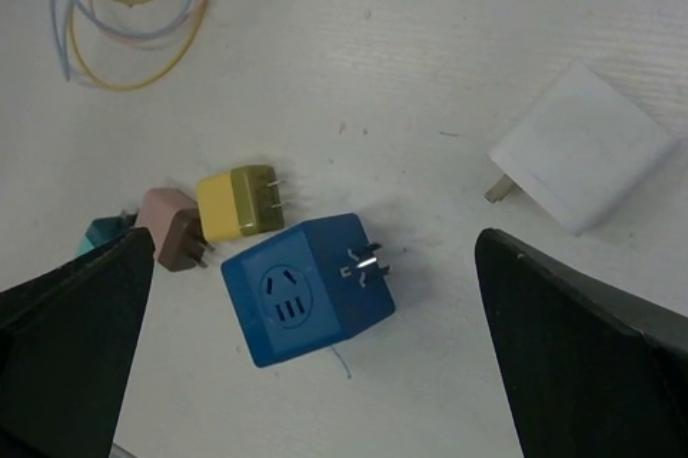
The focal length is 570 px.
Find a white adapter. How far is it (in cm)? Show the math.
Pixel: (580, 165)
Edges: (535, 200), (627, 99)
Apparent size = √((627 - 535)² + (200 - 99)²) = 137 px
Actual size ≈ 5.4 cm
Distance from the camera = focal length · actual size / apparent size = 570 · 5.4 / 137 = 22.5 cm
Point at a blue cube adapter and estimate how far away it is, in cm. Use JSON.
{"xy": [308, 289], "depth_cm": 26.9}
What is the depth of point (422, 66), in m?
0.299
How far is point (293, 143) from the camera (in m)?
0.342
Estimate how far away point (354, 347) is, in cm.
32.4
